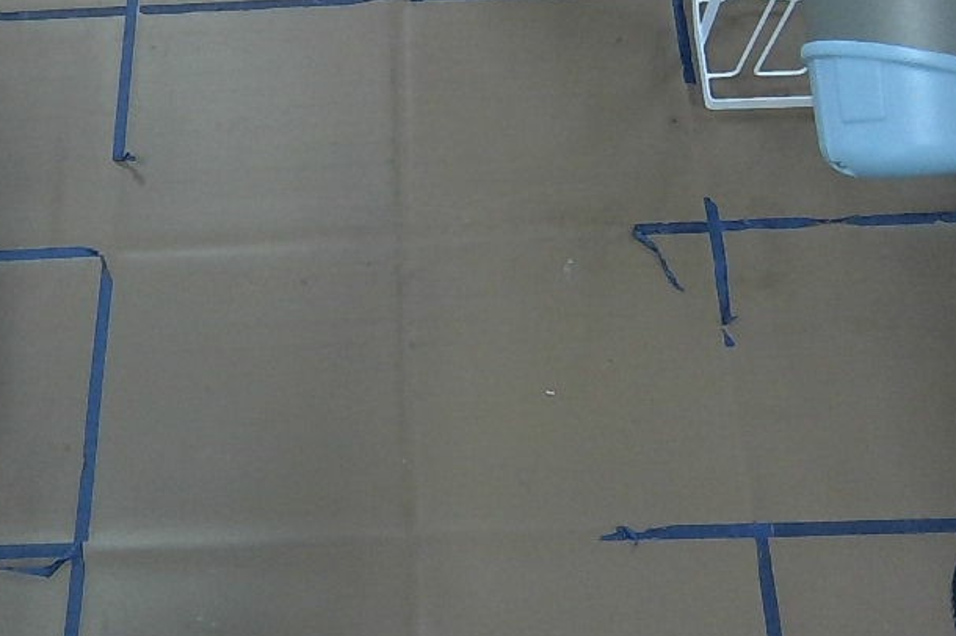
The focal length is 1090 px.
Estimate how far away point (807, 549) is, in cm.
77.0
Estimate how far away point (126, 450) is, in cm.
82.8
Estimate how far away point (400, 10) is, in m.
0.98
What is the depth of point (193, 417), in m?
0.83
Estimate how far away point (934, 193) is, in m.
0.87
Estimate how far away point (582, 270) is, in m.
0.86
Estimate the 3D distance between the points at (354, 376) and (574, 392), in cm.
16.7
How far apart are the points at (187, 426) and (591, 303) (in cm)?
32.6
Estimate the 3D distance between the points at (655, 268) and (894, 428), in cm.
20.7
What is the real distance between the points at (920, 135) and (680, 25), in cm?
62.6
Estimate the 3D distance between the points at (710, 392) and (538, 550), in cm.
17.9
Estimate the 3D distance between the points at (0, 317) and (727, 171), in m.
0.60
